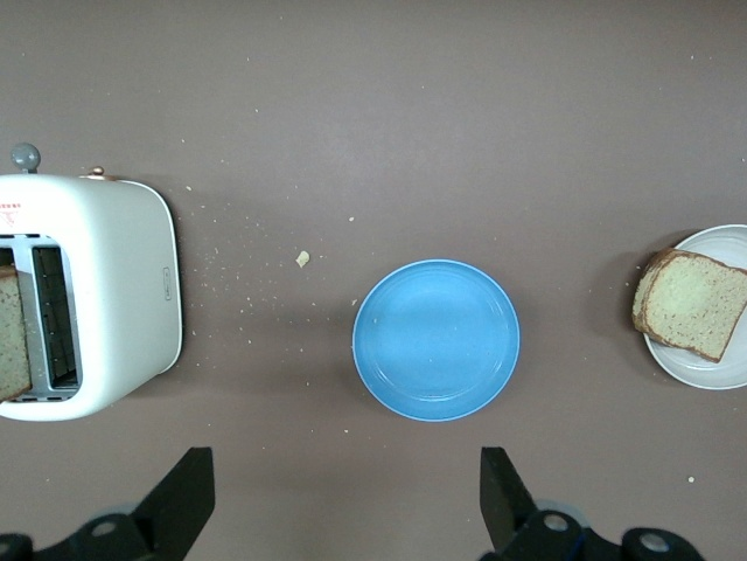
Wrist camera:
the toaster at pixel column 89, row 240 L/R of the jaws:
left
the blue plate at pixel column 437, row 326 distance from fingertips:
40 cm
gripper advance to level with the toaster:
23 cm
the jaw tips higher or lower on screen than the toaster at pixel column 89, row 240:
lower
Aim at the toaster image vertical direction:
up
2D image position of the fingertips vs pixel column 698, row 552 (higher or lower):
higher
